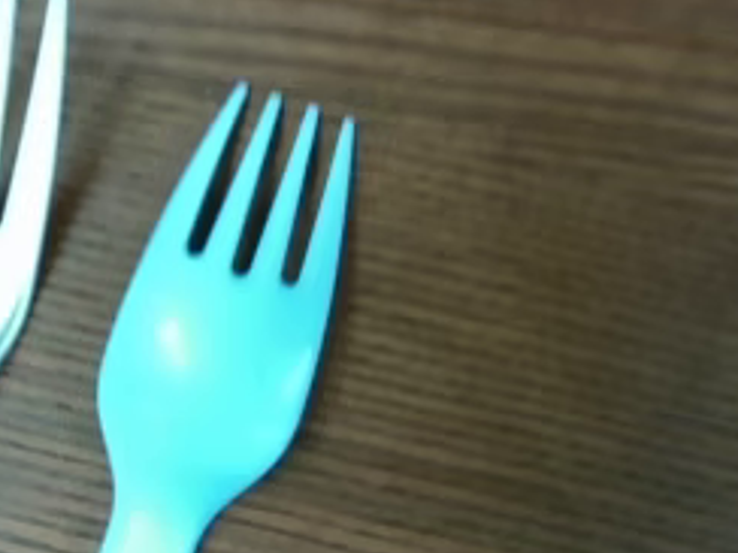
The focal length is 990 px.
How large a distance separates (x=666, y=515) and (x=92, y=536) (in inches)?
3.08

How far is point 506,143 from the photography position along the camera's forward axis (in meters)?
0.137

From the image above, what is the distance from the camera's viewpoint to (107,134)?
131 millimetres

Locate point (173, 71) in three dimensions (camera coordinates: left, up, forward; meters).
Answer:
(0.026, 0.027, 0.132)

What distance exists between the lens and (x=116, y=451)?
0.399 feet

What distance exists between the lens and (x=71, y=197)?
130 millimetres

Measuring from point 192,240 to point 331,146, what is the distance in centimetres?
2.3

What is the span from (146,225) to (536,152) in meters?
0.052

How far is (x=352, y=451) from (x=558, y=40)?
6.0 cm

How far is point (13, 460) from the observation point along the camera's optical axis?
12.9cm

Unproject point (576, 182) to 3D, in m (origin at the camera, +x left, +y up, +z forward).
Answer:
(-0.026, 0.012, 0.138)

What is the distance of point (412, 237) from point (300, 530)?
4.3 cm

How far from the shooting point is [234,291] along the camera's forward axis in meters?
0.121

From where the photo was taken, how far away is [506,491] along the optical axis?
13.7 centimetres

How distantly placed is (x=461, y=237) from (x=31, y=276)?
0.189 feet

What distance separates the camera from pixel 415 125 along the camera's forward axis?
0.136m

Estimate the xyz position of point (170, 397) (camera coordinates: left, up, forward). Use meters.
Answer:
(0.025, -0.015, 0.120)

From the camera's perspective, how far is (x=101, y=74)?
0.131m
